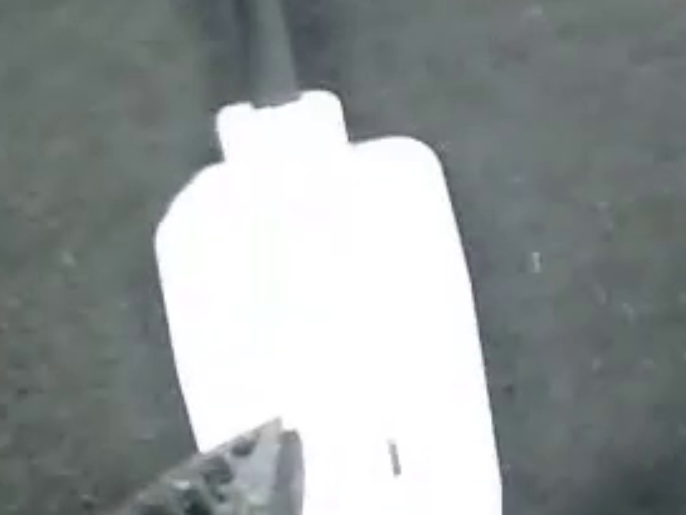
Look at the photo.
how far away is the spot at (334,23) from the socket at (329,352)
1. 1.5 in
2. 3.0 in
1. 1.5 in
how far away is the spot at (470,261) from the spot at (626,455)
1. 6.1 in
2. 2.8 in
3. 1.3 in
3. 1.3 in
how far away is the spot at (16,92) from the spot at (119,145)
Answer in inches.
0.4 in
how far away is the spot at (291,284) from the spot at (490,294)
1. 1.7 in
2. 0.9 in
2. 0.9 in
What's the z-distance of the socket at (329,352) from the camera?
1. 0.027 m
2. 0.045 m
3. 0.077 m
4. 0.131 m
4. 0.131 m
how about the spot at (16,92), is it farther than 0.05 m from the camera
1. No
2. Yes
2. Yes
